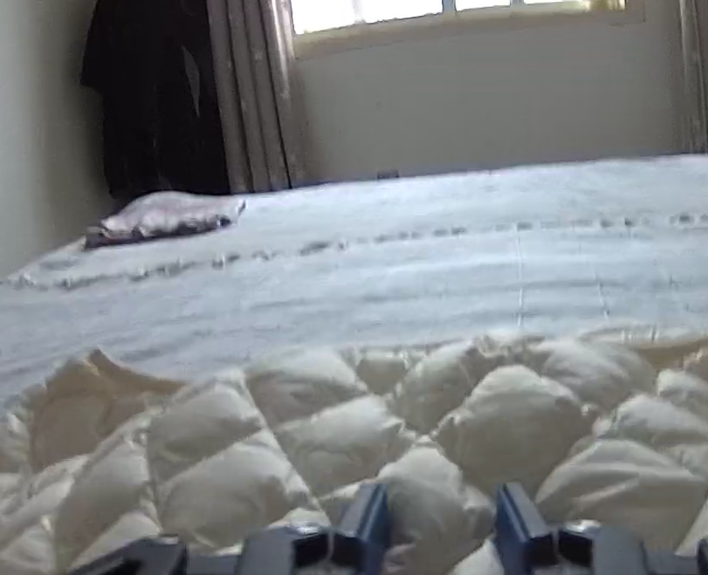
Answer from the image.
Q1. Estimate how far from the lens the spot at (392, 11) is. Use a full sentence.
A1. From the viewpoint of this photo, the spot at (392, 11) is 249 cm away.

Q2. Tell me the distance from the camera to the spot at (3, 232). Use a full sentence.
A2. The camera depth at the spot at (3, 232) is 185 cm.

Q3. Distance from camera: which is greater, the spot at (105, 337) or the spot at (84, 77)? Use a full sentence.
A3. Of the spot at (105, 337) and the spot at (84, 77), the camera is farther from the spot at (84, 77).

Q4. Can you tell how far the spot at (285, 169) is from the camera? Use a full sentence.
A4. Looking through the camera, the spot at (285, 169) is about 246 cm away.

